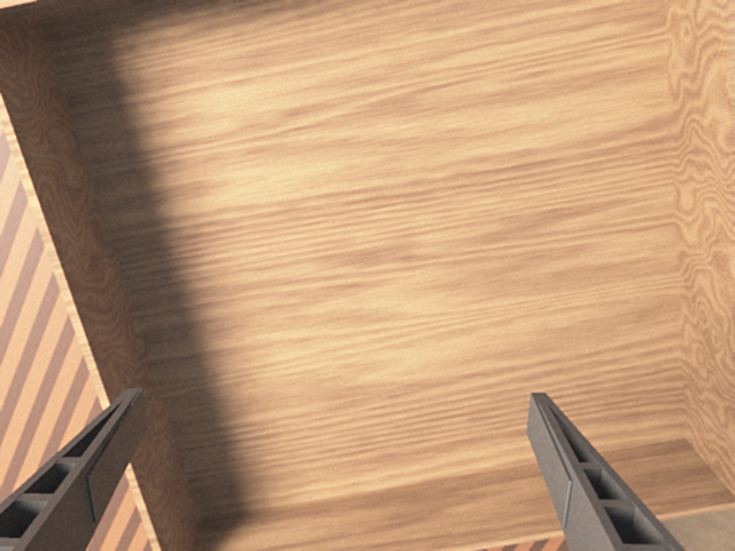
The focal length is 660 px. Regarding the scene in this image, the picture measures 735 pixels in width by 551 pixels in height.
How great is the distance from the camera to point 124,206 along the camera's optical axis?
0.294 meters

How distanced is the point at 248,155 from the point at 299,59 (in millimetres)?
46

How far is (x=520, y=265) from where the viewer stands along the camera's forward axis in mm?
303

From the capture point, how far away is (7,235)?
0.301 meters

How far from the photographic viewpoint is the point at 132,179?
290 mm

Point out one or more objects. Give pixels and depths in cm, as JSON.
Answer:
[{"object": "bin", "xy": [388, 253], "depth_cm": 30.1}]

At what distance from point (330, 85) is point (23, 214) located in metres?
0.150

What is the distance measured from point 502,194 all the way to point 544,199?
0.063ft

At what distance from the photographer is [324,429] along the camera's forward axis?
0.329m

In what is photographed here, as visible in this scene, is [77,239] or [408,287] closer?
[77,239]

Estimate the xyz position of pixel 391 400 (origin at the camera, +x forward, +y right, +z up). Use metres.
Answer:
(0.324, 0.012, -0.061)

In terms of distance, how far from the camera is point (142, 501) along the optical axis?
282mm

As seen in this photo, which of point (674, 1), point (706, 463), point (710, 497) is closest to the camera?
point (674, 1)

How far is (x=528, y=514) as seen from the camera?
0.987 ft

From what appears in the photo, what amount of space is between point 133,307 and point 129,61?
0.360ft

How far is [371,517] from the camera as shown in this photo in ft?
1.050

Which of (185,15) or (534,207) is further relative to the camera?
(534,207)

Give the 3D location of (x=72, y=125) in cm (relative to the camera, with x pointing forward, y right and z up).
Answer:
(28.1, -12.5, 6.4)
